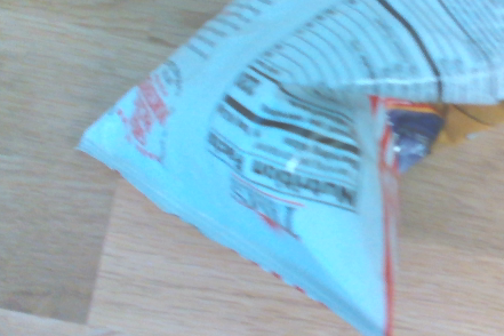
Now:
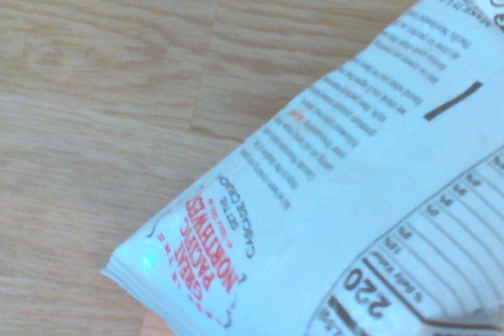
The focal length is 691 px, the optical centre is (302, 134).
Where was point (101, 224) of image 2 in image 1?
[78, 113]
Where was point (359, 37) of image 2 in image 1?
out of view
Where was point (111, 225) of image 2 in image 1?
[86, 114]
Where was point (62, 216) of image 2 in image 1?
[46, 107]
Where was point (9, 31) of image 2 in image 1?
out of view
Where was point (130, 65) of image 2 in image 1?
out of view
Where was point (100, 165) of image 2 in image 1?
[76, 66]
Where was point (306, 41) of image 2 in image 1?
out of view
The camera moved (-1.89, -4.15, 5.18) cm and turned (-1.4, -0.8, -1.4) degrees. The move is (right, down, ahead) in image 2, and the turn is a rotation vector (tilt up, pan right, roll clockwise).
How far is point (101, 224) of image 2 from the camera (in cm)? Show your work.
Same point in image 1: (78, 113)
Lens distortion: small
Corrected for the turn = (78, 113) rotated by (1.4, 0.8, 1.4) degrees = (89, 91)
Disparity in y = 91 - 224 = -133 px
Pixels from centre = 91 - 134 = -43 px
Depth = (focal length · move down - pixels from centre · move ahead) / disparity = (691 · (-4.15) - (-43) · 5.18) / (-133) = (-2867.65 - (-222.74)) / (-133) = -2644.91 / (-133) = 19.9 cm
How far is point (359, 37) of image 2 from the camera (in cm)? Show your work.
Same point in image 1: out of view, so can't triangulate
Estimated depth ≈ 21.2 cm
